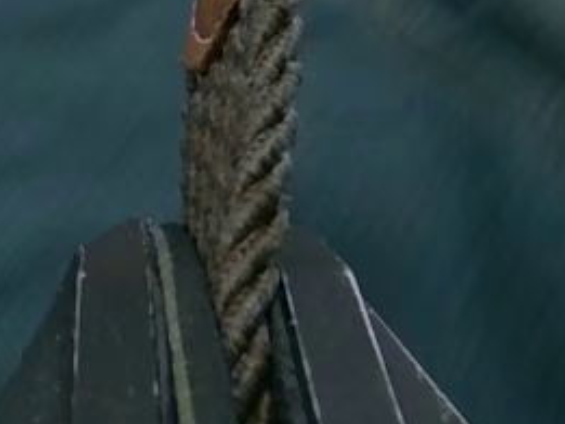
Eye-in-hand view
camera-to-braided belt near (252, 78) distance (centimeters): 7.6
the point at (254, 11) z distance from camera (centimeters): 8.0
the point at (375, 217) distance to camera (centimeters): 15.3
camera range to the point at (470, 83) (centimeters): 18.0
deeper object, the point at (254, 109) vs the point at (392, 191): point at (392, 191)
